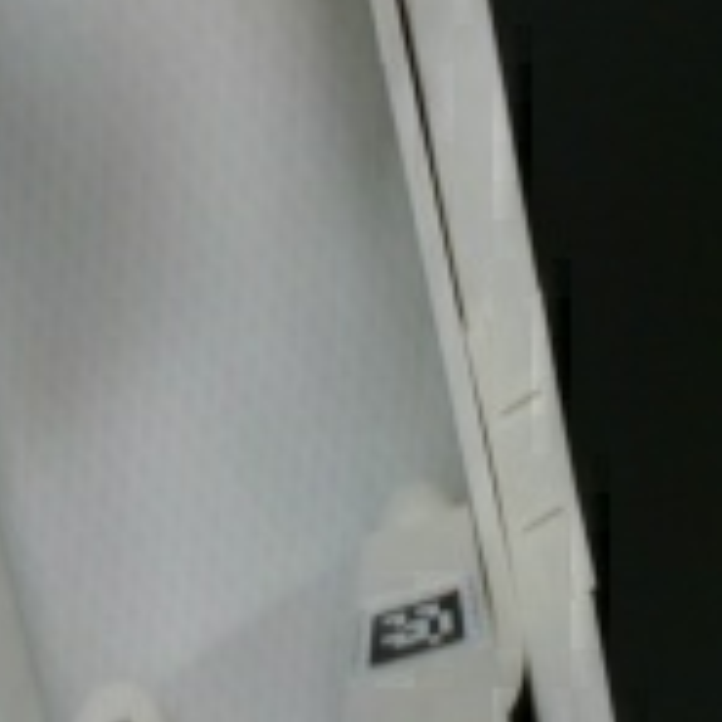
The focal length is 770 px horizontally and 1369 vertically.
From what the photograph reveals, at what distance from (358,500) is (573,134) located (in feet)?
0.299

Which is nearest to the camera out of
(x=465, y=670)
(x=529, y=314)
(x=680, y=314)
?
(x=465, y=670)

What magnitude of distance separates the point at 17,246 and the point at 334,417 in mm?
98

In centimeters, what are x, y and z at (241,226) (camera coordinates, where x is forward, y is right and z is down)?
(23.6, -3.6, -2.3)

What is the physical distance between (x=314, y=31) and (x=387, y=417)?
68mm

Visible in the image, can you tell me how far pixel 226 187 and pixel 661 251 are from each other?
13.2cm

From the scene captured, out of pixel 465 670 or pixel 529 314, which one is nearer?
pixel 465 670

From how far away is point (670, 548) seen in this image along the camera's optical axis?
0.237 metres

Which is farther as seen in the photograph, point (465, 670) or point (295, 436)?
point (295, 436)

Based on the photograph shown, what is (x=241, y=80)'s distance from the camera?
0.765 feet

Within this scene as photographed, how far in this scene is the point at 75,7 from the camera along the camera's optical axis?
0.235 meters

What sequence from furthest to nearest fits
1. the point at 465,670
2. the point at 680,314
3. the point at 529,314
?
1. the point at 680,314
2. the point at 529,314
3. the point at 465,670

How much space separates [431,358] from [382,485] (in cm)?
2.7

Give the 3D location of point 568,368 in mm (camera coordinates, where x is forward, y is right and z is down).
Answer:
(235, 64, 1)

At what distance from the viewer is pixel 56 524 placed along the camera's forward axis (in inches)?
9.71

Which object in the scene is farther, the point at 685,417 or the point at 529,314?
the point at 685,417

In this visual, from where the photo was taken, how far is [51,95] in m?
0.237

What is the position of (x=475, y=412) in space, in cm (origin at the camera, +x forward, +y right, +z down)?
(21.0, 3.2, 0.8)

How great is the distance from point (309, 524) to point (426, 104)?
8.3cm

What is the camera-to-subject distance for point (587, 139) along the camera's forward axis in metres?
0.230

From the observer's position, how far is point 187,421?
24.2cm

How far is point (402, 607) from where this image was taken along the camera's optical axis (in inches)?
7.00

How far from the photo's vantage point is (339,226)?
234 millimetres
